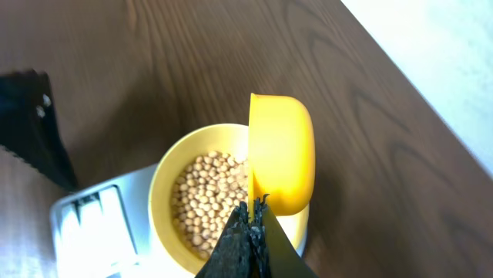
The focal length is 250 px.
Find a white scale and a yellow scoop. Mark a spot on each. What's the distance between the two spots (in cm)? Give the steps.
White scale: at (108, 246), depth ≈ 21.4 cm
Yellow scoop: at (281, 141), depth ≈ 11.1 cm
Gap in the image plane ≈ 16.2 cm
Depth gap = 21.4 - 11.1 = 10.3 cm
Straight-line distance = √(gap in the image plane² + depth gap²) = √(16.2² + 10.3²) = 19.2 cm
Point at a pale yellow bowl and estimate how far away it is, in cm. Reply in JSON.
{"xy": [223, 137], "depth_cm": 21.9}
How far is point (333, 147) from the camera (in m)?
0.313
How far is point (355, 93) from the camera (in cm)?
35.5
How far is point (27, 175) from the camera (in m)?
0.245
